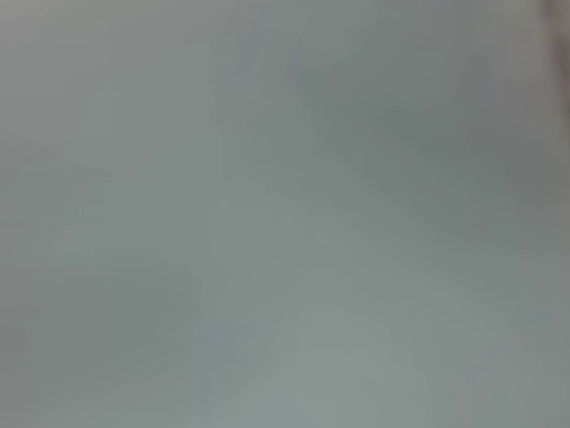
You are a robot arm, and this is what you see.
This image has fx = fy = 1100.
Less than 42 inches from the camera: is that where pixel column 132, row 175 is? Yes
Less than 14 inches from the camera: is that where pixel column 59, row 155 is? No
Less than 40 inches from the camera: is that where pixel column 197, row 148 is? Yes
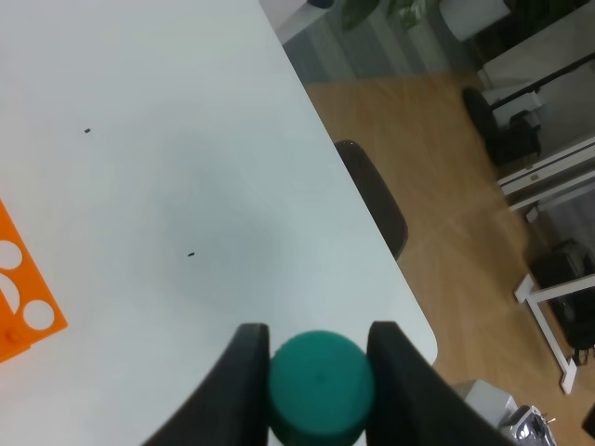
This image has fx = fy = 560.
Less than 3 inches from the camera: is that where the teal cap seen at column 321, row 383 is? No
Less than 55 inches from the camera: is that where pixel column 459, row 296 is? No
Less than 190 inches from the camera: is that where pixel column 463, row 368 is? Yes
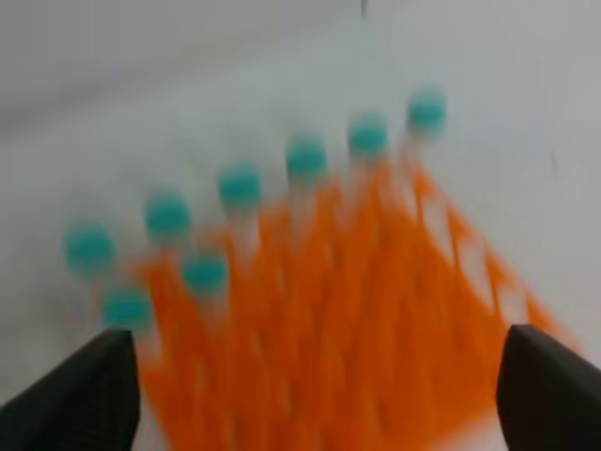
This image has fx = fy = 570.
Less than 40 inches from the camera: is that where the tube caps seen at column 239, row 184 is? Yes
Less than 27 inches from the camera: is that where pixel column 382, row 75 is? Yes
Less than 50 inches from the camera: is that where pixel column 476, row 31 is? Yes
